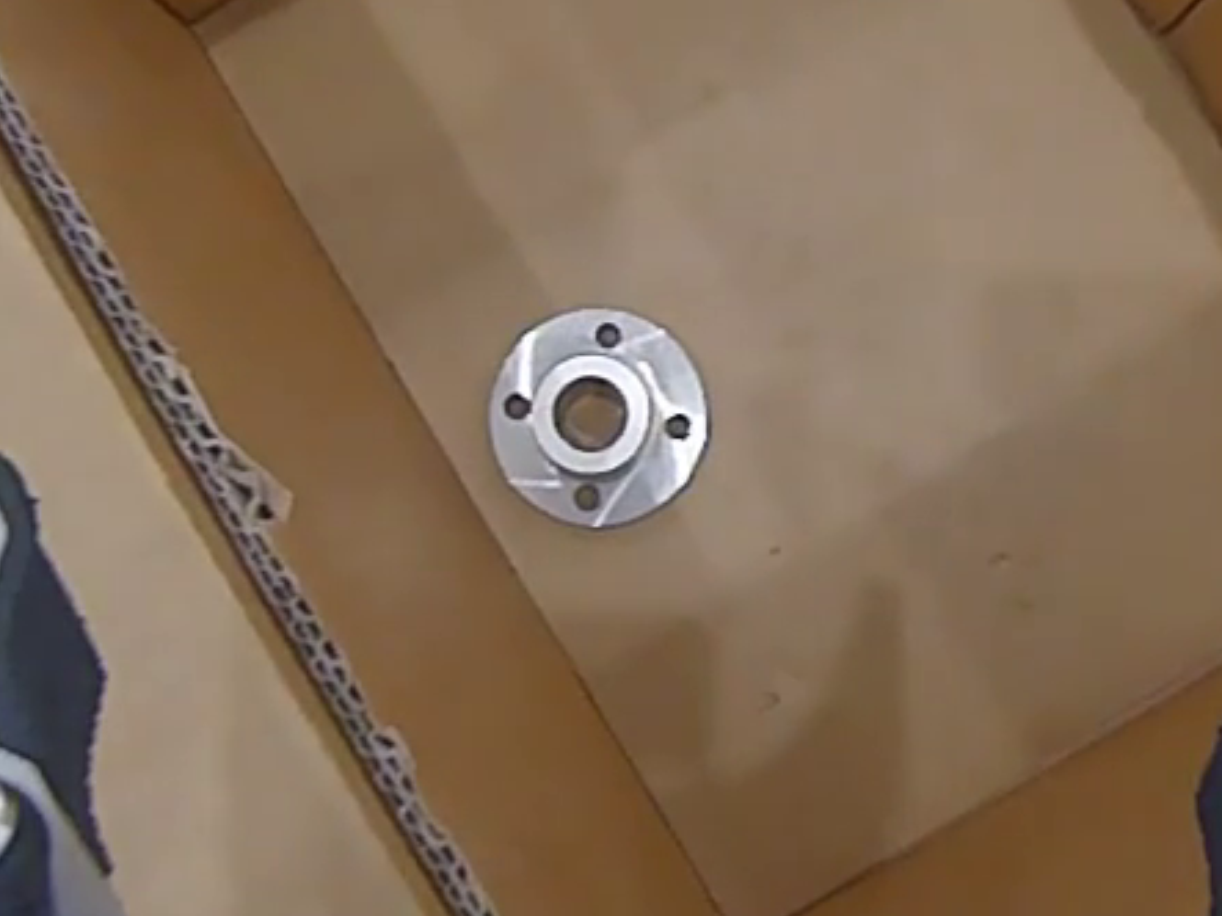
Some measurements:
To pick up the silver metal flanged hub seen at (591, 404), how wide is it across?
0.056 meters wide.
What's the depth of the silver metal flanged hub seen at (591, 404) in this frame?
The camera is 0.346 meters from the silver metal flanged hub seen at (591, 404).
